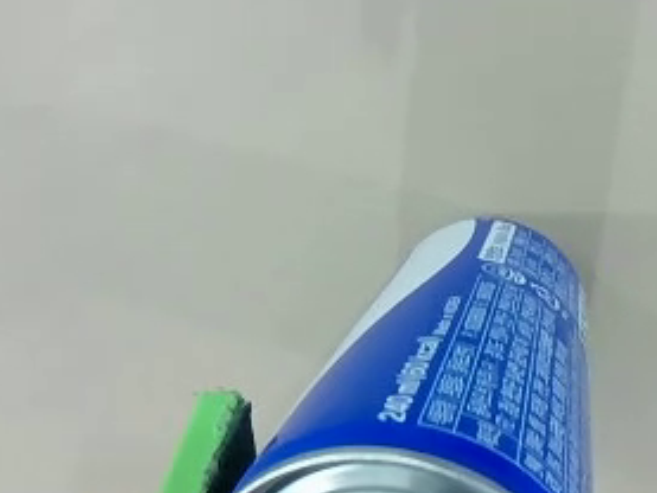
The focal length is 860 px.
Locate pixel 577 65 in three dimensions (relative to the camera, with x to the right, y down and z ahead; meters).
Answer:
(0.062, -0.046, 0.205)

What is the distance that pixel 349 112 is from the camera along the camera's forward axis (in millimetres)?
224

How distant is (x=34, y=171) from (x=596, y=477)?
190 mm

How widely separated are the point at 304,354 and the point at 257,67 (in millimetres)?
81

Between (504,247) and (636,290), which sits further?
(636,290)

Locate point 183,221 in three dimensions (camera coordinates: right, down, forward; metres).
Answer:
(-0.042, -0.007, 0.245)

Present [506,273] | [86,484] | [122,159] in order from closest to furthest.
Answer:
[506,273]
[122,159]
[86,484]

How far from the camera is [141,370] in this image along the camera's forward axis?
0.26m

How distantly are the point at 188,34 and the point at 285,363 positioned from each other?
0.10 m

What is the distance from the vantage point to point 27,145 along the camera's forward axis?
25.5cm

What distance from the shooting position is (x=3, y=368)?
279mm

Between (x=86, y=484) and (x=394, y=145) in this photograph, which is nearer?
(x=394, y=145)

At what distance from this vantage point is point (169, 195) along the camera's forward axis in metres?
0.24

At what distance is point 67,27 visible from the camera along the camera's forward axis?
0.794 feet

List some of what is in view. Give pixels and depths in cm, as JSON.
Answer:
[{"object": "can", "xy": [451, 404], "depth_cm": 11.3}]

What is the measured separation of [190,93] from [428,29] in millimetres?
69

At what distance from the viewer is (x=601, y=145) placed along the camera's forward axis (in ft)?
0.68

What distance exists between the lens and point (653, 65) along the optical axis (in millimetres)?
199
